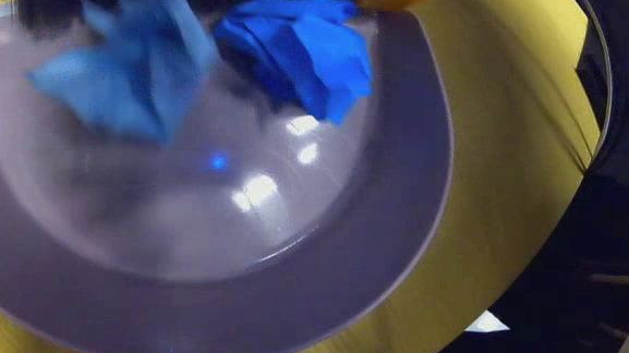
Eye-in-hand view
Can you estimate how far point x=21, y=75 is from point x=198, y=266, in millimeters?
~131 mm

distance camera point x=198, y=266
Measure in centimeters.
~13.9 cm

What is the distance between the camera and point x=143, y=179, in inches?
~5.4 in

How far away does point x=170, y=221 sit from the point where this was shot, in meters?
~0.139 m

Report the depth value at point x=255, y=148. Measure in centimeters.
~15.6 cm

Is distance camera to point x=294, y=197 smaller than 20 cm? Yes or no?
yes

